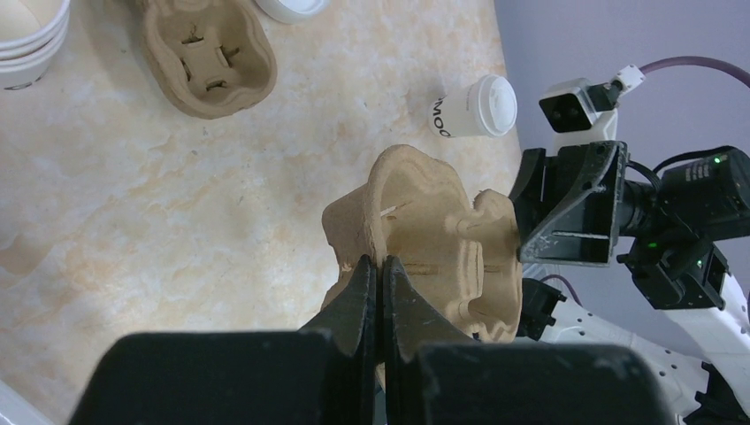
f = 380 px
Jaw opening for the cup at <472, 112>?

about 2.8 in

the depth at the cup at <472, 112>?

about 21.2 in

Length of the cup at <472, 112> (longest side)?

about 5.1 in

